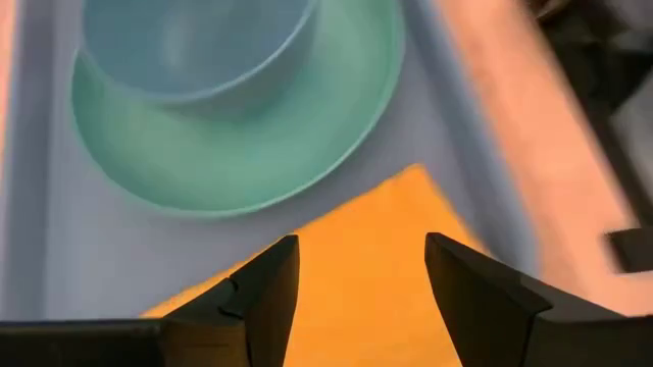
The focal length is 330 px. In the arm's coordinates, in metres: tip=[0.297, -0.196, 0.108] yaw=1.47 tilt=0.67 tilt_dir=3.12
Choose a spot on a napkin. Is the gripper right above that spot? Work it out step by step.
Napkin: at (357, 296)
Where the gripper would land: (357, 270)
Error right in the image ≈ 0.000 m
Error up in the image ≈ -0.016 m
Image right, in the arm's axes = (cos(yaw), sin(yaw)) = (cos(1.47), sin(1.47)) = (0.101, 0.995)
Image up, in the arm's axes = (-sin(yaw), cos(yaw)) = (-0.995, 0.101)
Move = error right × image right + error up × image up = 0.000 × (0.101, 0.995) + (-0.016) × (-0.995, 0.101) = (0.016, -0.002) m
Goal = tip + move = (0.297, -0.196) + (0.016, -0.002) = (0.313, -0.198) m
Length of the move = √(0.016² + (-0.002)²) = 0.016 m
Lined up (within 0.02 m)? 0.016 < 0.02, so yes
